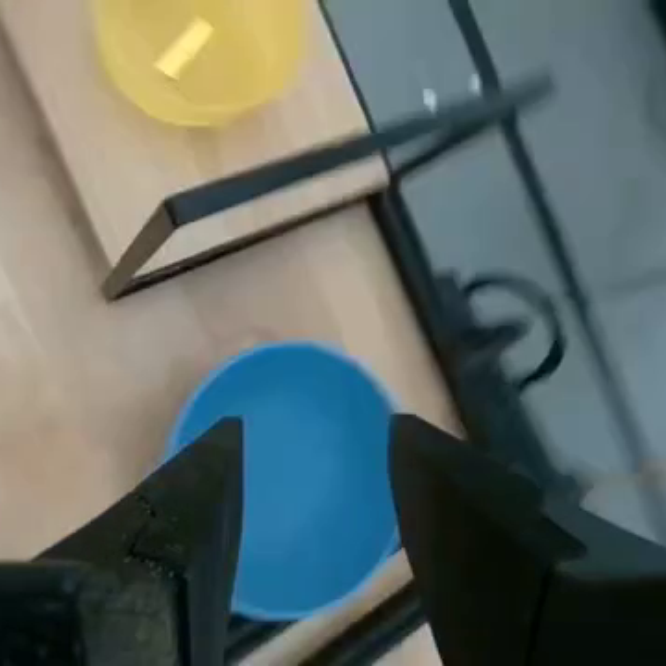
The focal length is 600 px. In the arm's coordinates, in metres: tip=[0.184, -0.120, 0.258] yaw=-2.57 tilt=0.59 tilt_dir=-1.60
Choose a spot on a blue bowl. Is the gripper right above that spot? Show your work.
Blue bowl: at (298, 461)
Going straight down, the gripper lands at: (115, 417)
Error right in the picture: about 0.112 m
Error up in the picture: about -0.028 m
Picture right, in the arm's axes = (cos(yaw), sin(yaw)) = (cos(-2.57), sin(-2.57)) = (-0.841, -0.541)
Picture up, in the arm's axes = (-sin(yaw), cos(yaw)) = (0.541, -0.841)
Move = error right * picture right + error up * picture up = 0.112 * (-0.841, -0.541) + (-0.028) * (0.541, -0.841) = (-0.109, -0.037) m
Target = tip + move = (0.184, -0.120) + (-0.109, -0.037) = (0.075, -0.157) m
Length of the move = sqrt((-0.109)^2 + (-0.037)^2) = 0.115 m
Lined up (within 0.02 m)? 0.115 >= 0.02, so no
